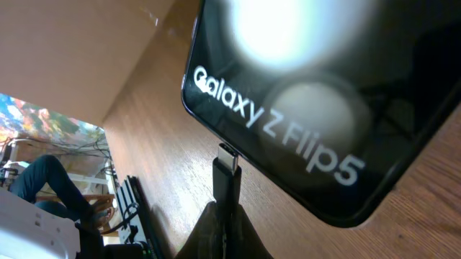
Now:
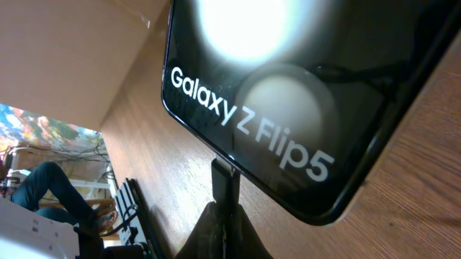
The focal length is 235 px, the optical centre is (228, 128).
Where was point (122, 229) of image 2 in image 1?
[122, 227]
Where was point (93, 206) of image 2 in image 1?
[90, 202]
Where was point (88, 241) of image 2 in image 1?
[87, 237]
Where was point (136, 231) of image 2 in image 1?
[136, 229]
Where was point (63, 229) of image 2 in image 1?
[64, 224]
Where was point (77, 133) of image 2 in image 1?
[77, 127]
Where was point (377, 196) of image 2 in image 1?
[386, 207]
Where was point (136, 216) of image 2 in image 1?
[137, 215]
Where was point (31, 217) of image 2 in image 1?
[33, 211]
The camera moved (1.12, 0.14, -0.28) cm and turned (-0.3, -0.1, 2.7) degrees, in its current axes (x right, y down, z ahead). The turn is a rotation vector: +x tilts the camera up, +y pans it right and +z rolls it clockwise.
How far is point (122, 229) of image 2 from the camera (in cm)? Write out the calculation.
Same point in image 1: (122, 227)
Lens distortion: small
Corrected for the turn = (122, 227) rotated by (0.3, 0.1, -2.7) degrees = (127, 230)
Disparity in x = 127 − 122 = 5 px, too small to triangulate
Estimated depth ≈ 45.7 cm
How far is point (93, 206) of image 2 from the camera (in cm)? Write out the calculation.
Same point in image 1: (90, 202)
Lens distortion: small
Corrected for the turn = (90, 202) rotated by (0.3, 0.1, -2.7) degrees = (94, 207)
Disparity in x = 94 − 93 = 1 px, too small to triangulate
Estimated depth ≈ 177.1 cm
